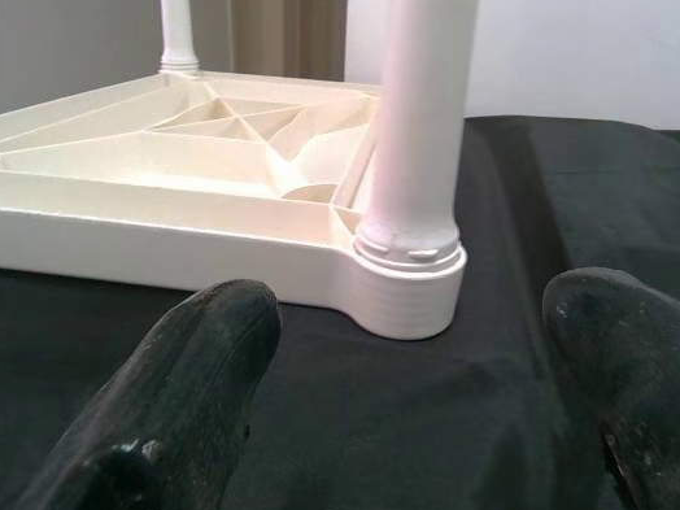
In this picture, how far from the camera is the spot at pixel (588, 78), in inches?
roughly 24.2 inches
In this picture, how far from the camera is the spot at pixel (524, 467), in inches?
roughly 6.6 inches
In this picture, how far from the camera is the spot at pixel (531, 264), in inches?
roughly 11.3 inches
